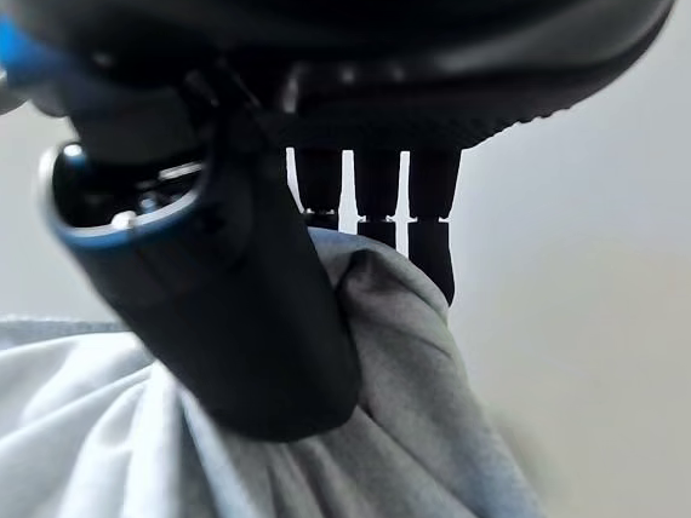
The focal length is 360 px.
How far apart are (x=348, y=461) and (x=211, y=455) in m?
0.03

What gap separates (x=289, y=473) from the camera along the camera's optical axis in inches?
2.89

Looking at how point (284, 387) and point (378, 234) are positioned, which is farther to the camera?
point (378, 234)

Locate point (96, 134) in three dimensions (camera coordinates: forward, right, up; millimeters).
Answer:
(52, -35, 17)

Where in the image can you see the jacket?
(381,448)

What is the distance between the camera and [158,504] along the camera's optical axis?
0.06 meters

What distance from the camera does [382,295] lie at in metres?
0.09

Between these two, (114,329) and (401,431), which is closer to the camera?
(401,431)

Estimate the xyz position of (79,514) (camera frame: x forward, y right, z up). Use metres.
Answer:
(0.071, -0.052, -0.050)

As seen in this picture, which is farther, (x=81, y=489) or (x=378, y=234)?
(x=378, y=234)

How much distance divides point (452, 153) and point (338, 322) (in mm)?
70

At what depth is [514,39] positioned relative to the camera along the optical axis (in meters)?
0.05

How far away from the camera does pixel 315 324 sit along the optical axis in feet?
0.23

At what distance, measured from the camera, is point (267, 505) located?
69 mm

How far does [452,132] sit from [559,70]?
0.02m

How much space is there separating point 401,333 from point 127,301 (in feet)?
0.18

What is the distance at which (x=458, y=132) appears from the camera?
0.243 ft

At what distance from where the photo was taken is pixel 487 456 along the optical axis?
0.253 feet
